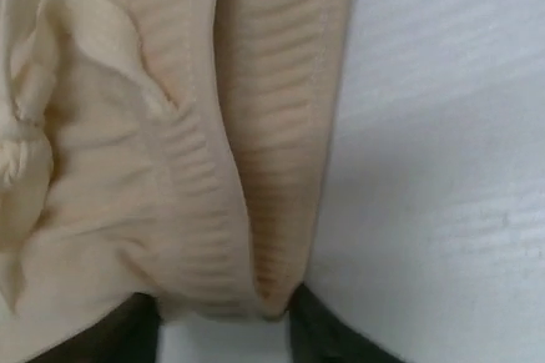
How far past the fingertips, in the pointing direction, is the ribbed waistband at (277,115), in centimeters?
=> 2 cm.
